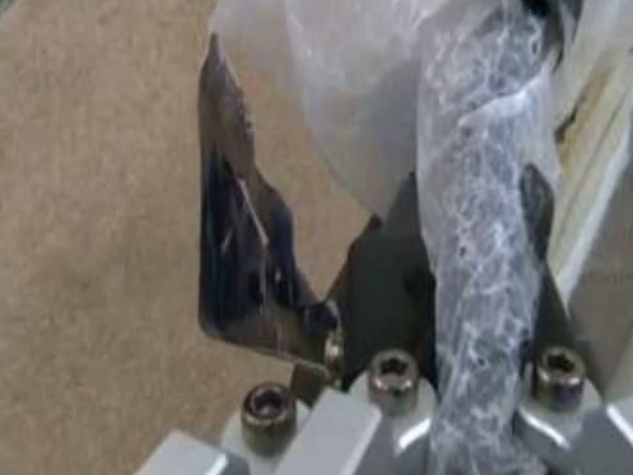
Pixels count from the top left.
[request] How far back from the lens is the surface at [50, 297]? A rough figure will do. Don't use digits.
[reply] Four hundred fifty millimetres
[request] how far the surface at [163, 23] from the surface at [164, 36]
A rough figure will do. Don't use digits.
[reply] Eleven millimetres
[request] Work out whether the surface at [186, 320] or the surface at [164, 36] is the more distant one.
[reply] The surface at [164, 36]
